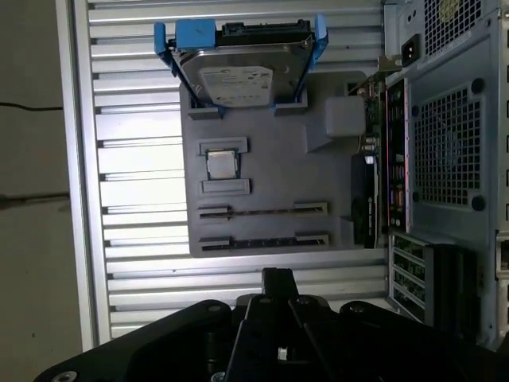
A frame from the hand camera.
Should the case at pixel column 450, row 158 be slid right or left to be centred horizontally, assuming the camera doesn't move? left
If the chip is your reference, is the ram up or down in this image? down
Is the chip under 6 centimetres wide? yes
